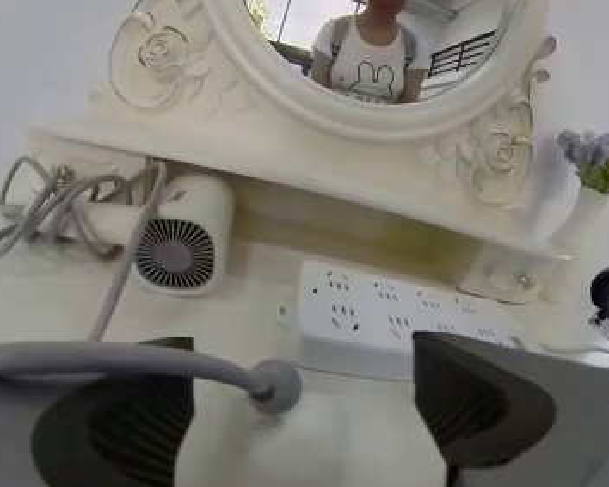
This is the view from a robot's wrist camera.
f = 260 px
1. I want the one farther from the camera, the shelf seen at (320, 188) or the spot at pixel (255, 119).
The spot at pixel (255, 119)
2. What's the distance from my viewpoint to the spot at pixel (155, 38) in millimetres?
240 mm
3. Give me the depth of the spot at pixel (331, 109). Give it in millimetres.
295 mm
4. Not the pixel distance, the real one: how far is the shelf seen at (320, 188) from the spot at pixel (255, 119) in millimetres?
155 mm
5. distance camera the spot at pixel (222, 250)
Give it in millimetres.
175 mm
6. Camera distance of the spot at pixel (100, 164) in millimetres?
204 mm
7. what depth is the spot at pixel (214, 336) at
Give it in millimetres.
163 mm
